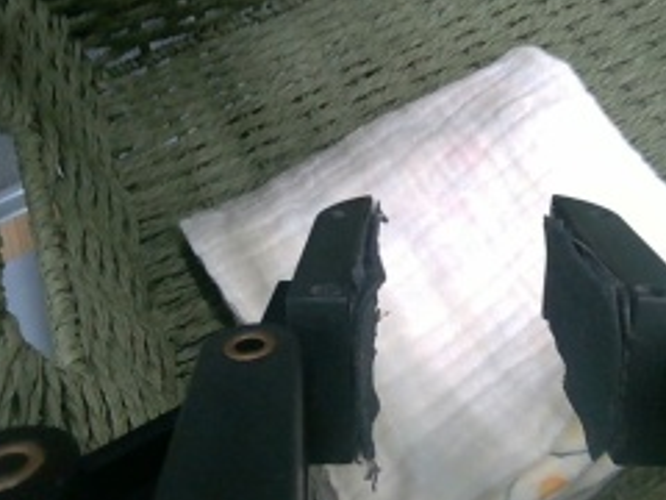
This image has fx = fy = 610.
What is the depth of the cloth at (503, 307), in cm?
19.8
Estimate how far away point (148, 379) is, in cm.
17.5
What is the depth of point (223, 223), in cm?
19.9
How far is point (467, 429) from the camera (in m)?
0.165
